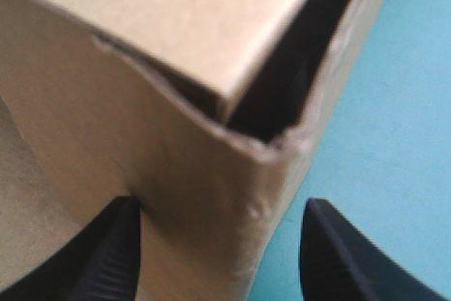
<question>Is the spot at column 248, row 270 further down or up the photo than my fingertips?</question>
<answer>down</answer>
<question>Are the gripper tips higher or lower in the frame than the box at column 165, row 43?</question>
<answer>lower</answer>
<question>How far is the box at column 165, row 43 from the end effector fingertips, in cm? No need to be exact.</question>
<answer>6</answer>
